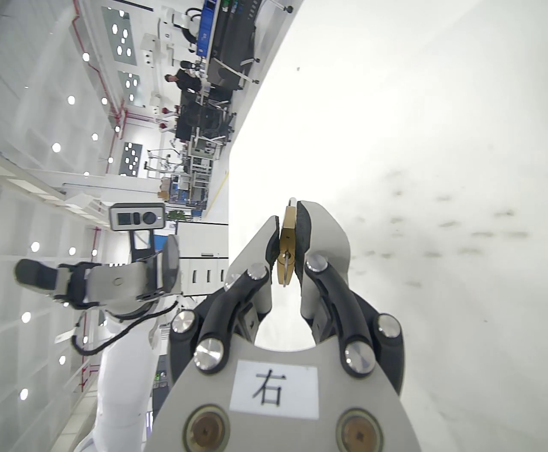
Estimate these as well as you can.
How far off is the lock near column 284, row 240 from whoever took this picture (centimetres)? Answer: ~11.4 cm
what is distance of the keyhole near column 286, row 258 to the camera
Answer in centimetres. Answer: ~11.5 cm
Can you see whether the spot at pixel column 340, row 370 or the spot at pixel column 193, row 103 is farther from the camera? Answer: The spot at pixel column 193, row 103
